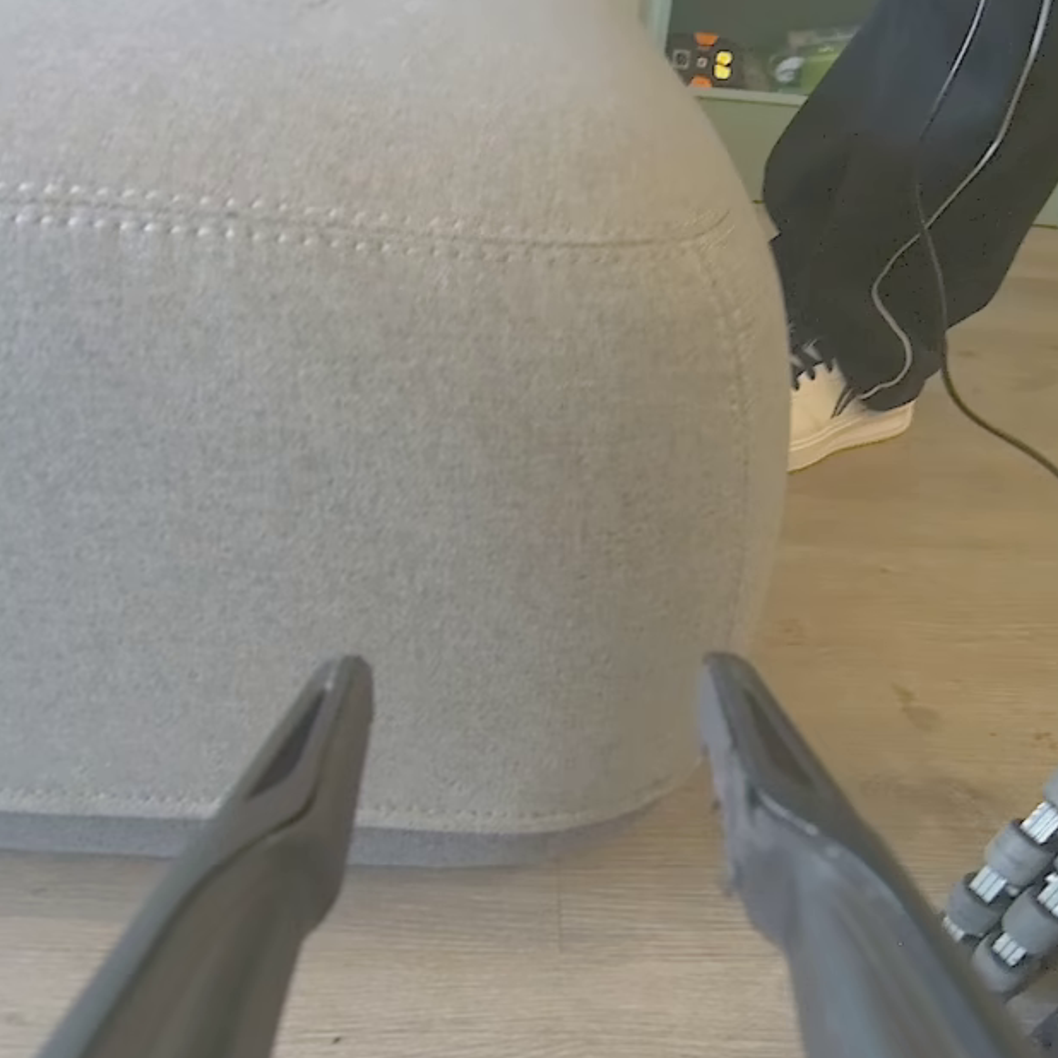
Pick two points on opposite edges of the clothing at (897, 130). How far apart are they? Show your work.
Physical size ≈ 22.2 cm
Edge pixels: (818, 85), (1038, 211)
Apparent size = sqrt((1038 - 818)^2 + (211 - 85)^2) = 254 px
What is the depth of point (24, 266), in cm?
21.4
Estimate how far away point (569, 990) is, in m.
0.410
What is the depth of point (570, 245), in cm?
23.1
